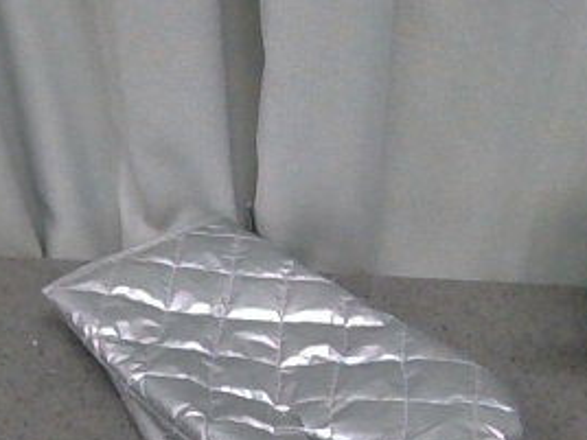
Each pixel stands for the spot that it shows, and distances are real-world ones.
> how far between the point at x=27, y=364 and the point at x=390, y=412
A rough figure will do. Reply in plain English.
Taking depth into account, the point at x=27, y=364 and the point at x=390, y=412 are 0.22m apart.
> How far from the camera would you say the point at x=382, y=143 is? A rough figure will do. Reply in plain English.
From the viewpoint of this photo, the point at x=382, y=143 is 0.58m away.
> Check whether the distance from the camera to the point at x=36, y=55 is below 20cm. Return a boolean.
false
